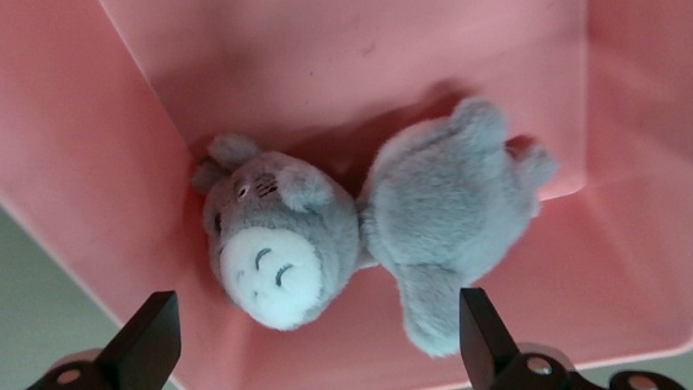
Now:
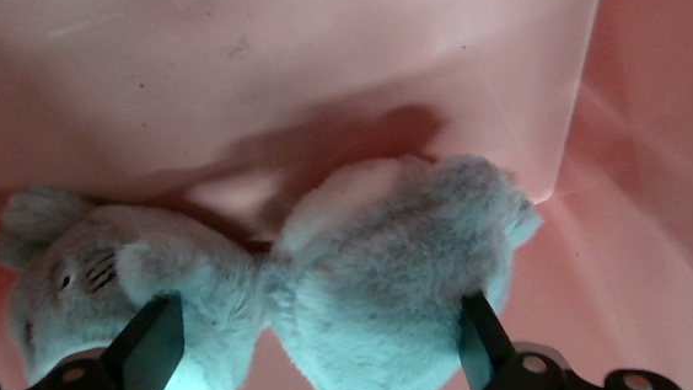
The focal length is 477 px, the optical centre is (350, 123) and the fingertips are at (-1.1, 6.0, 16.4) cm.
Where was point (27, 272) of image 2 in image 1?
[219, 186]
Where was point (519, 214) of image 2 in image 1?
[538, 159]
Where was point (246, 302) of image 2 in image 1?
[352, 228]
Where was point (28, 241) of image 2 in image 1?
[220, 170]
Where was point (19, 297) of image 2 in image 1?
[212, 200]
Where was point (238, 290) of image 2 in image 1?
[348, 218]
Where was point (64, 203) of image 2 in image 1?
[246, 144]
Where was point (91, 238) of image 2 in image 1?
[261, 165]
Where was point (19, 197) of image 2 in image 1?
[220, 137]
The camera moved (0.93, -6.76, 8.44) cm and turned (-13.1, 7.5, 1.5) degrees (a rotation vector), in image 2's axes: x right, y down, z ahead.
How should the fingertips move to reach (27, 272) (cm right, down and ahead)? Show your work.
Match in image 1: (219, 186)
Lens distortion: small
With the camera's turn undone = (219, 186) rotated by (13.1, -7.5, -1.5) degrees = (150, 81)
Disparity in y = 81 - 272 = -191 px
Pixels from centre = 81 - 123 = -42 px
Depth = (focal length * move down - pixels from centre * move ahead) / disparity = (477 * (-6.76) - (-42) * 8.44) / (-191) = (-3224.52 - (-354.48)) / (-191) = -2870.04 / (-191) = 15.0 cm
Right of the camera = (x - centre x) * depth / focal length = (27 - 350) * 15.0 / 477 = -10.2 cm
Down from the camera = (y - centre y) * depth / focal length = (272 - 123) * 15.0 / 477 = 4.7 cm
From the fingertips = (right, down, depth) - fingertips = (-10.2, 4.7, 15.0) - (-1.1, 6.0, 16.4) = (-9.1, -1.3, -1.4) cm
If I closed now, would that point be between the fingertips? no
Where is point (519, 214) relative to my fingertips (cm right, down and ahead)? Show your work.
Match in image 1: (538, 159)
Lens distortion: small
With the camera's turn undone = (538, 159) rotated by (13.1, -7.5, -1.5) degrees = (470, 46)
Disparity in y = 46 - 214 = -168 px
Pixels from centre = 46 - 123 = -77 px
Depth = (focal length * move down - pixels from centre * move ahead) / disparity = (477 * (-6.76) - (-77) * 8.44) / (-168) = (-3224.52 - (-649.88)) / (-168) = -2574.64 / (-168) = 15.3 cm
Right of the camera = (x - centre x) * depth / focal length = (519 - 350) * 15.3 / 477 = 5.4 cm
Down from the camera = (y - centre y) * depth / focal length = (214 - 123) * 15.3 / 477 = 2.9 cm
From the fingertips = (right, down, depth) - fingertips = (5.4, 2.9, 15.3) - (-1.1, 6.0, 16.4) = (6.5, -3.1, -1.1) cm
If I closed now, would that point be between the fingertips? no
